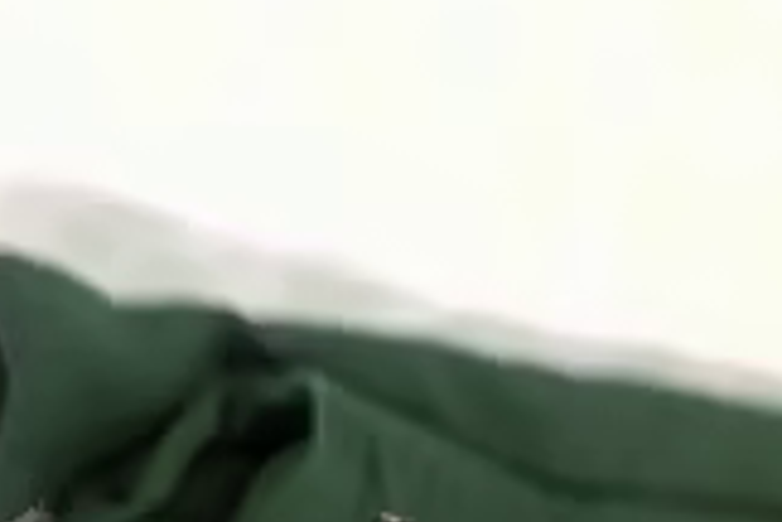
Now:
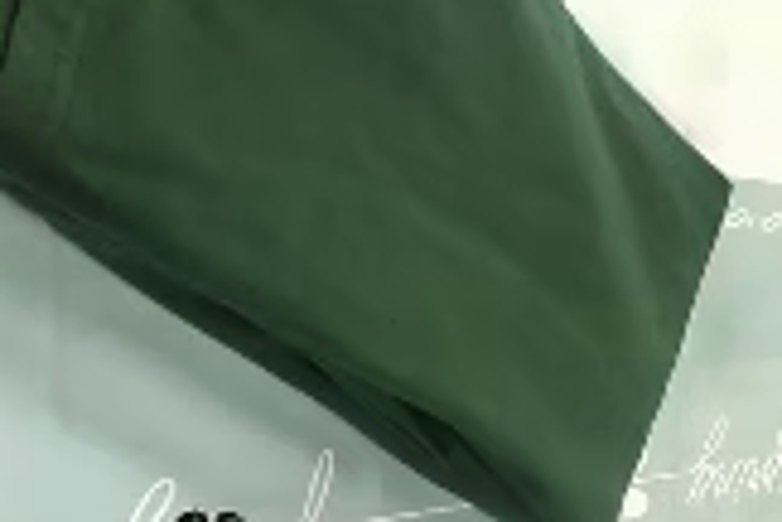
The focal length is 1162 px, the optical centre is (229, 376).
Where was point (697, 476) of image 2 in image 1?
out of view
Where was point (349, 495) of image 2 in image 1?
out of view
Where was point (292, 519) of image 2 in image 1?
out of view
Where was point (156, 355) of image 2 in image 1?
out of view
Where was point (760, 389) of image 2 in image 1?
out of view
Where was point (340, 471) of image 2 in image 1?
out of view
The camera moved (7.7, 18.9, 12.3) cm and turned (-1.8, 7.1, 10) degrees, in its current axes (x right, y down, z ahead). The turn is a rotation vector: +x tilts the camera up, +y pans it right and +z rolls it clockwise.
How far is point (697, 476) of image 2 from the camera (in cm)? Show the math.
In image 1: out of view, so can't triangulate
Estimated depth ≈ 51.7 cm
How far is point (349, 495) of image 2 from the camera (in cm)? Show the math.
In image 1: out of view, so can't triangulate
Estimated depth ≈ 38.5 cm
